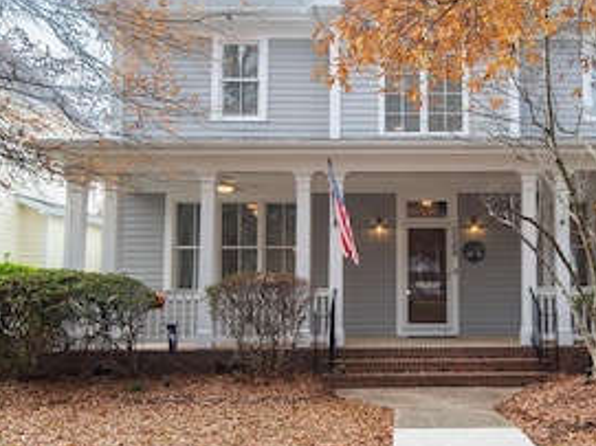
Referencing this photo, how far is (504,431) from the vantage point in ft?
18.0

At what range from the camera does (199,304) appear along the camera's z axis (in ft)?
33.9

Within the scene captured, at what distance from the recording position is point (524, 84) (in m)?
9.75

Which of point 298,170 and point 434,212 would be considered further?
point 434,212

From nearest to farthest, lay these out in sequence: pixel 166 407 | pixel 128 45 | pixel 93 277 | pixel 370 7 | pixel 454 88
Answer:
pixel 370 7 → pixel 128 45 → pixel 166 407 → pixel 93 277 → pixel 454 88

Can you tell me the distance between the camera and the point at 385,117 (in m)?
11.7

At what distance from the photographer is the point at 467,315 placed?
38.9ft

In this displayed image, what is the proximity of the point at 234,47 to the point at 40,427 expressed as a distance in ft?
24.7

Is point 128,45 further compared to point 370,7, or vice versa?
point 128,45

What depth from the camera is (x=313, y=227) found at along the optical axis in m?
12.6

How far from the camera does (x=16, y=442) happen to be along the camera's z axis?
251 inches

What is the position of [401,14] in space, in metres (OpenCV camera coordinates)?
(0.77, -1.52, 4.91)

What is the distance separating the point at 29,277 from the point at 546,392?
652 cm

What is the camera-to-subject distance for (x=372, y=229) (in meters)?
12.3

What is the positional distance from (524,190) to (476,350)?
2465 millimetres

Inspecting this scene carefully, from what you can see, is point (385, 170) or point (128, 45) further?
point (385, 170)

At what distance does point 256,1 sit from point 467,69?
776 centimetres

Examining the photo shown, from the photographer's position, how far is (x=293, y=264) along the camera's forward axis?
41.7 feet

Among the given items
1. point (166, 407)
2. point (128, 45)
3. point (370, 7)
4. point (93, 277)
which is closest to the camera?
point (370, 7)

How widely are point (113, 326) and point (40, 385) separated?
110 cm

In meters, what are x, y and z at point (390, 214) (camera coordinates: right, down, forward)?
(1.74, -0.15, 12.32)

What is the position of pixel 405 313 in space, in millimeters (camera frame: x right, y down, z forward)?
(1976, 1631, 11956)

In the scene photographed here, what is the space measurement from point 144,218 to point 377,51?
8.83m
